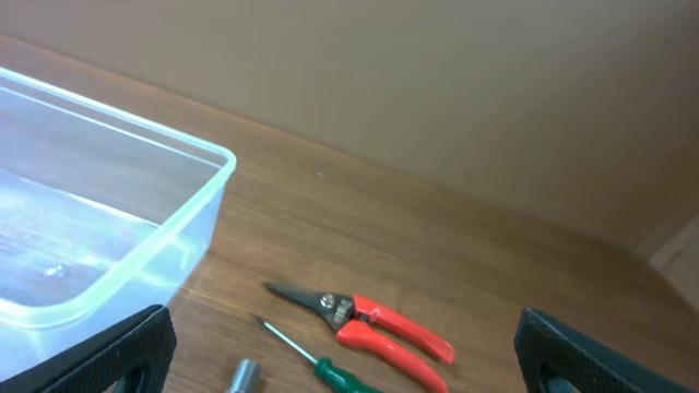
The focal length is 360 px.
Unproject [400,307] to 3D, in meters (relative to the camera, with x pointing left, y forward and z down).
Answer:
(-0.053, 0.344, 0.109)

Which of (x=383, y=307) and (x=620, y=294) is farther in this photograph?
(x=620, y=294)

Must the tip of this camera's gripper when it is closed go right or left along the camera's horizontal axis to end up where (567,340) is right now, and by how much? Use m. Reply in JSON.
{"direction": "right", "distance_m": 0.047}

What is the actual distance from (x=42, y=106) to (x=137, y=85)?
32.9cm

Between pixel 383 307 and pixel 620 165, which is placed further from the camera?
pixel 620 165

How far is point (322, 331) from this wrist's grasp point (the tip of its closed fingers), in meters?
0.213

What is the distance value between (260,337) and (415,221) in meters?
0.287

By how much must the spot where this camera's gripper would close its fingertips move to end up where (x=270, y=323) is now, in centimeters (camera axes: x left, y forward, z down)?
(6.0, 18.8, 6.8)

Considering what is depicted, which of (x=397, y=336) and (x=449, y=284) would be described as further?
(x=449, y=284)

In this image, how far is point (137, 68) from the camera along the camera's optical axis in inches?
23.67

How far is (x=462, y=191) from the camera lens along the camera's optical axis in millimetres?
631

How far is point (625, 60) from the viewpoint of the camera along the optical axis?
0.499m

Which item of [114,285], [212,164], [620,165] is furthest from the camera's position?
[620,165]

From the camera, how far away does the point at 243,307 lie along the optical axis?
288mm

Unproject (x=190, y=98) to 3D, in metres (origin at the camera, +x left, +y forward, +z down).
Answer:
(0.267, 0.605, -0.166)

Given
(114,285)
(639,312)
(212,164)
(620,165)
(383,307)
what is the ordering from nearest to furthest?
(114,285) < (212,164) < (383,307) < (639,312) < (620,165)

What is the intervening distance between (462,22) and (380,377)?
0.473 meters

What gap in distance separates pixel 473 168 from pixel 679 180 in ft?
1.075

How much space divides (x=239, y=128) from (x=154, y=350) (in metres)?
0.521

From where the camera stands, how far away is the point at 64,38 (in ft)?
1.947

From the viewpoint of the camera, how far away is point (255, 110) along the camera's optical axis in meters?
0.609

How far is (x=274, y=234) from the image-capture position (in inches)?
14.89

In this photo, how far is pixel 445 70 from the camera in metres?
0.538

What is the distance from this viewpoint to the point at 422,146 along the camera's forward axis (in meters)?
0.601

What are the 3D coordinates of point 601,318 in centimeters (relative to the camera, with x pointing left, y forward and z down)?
(-32.1, 44.1, 15.4)

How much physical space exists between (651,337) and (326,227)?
0.430 meters

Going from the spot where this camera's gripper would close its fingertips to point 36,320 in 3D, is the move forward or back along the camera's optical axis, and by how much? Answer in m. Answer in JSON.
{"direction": "forward", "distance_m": 0.045}
